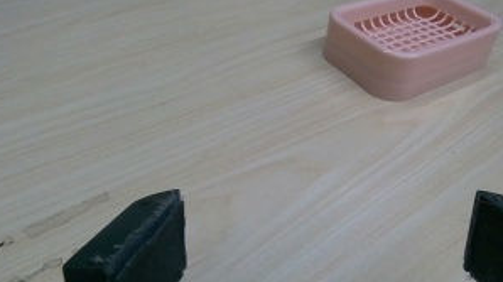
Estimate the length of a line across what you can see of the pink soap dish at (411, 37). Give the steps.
Actual span ~ 12.9 cm
Edges: (331, 62), (499, 23)
Span in the image = sqrt((499 - 331)**2 + (62 - 23)**2) = 172 px
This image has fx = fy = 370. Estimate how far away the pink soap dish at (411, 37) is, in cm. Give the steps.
Depth = focal length * actual span / span in the image = 370 * 12.9 / 172 = 27.8 cm
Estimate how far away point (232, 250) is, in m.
0.172
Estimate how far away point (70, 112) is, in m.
0.227
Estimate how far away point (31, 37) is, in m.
0.279
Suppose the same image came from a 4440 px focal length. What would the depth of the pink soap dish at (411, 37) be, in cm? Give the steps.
Depth = focal length * actual span / span in the image = 4440 * 12.9 / 172 = 333.0 cm
